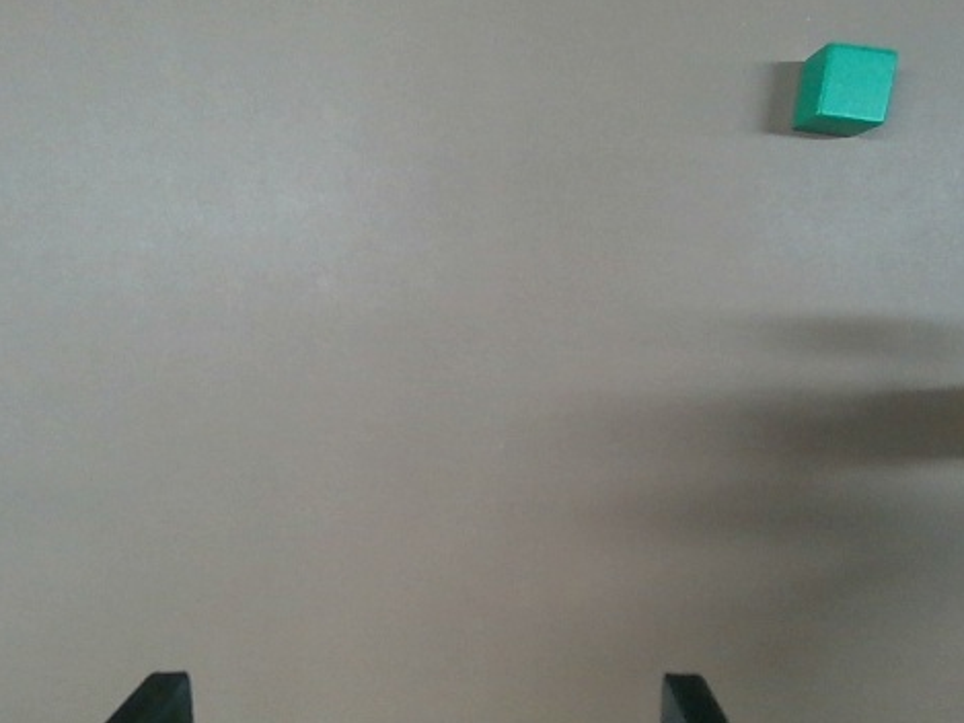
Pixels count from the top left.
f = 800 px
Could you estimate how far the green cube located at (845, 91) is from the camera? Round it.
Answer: Approximately 55 cm
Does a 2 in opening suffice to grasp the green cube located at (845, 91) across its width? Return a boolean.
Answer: False
